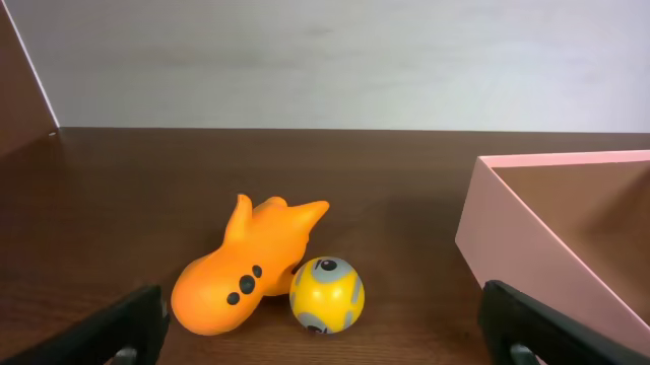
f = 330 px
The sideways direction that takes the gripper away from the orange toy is right.
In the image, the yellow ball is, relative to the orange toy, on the right.
